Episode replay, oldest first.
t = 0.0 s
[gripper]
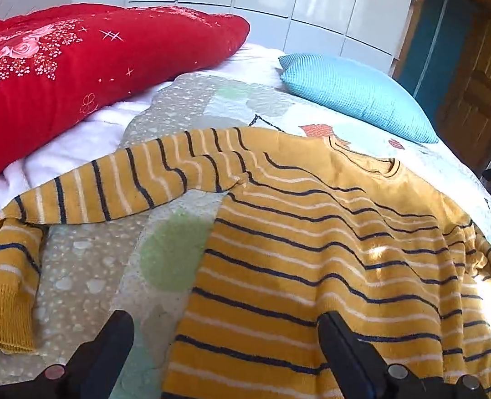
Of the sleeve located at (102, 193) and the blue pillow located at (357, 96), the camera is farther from the blue pillow.
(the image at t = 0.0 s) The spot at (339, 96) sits 59.6 cm from the camera.
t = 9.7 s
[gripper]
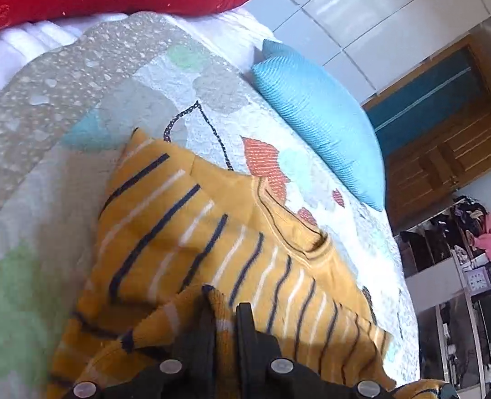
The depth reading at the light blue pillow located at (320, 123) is 51.6 cm.
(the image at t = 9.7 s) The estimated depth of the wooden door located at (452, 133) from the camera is 243.5 cm.
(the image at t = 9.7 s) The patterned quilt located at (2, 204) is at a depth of 13.4 cm.
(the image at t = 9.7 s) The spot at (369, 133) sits 58.0 cm from the camera.
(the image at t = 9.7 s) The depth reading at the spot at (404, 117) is 278.5 cm.
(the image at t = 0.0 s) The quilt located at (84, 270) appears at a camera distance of 18.8 cm.
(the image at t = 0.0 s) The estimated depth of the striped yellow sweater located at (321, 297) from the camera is 20.5 cm.
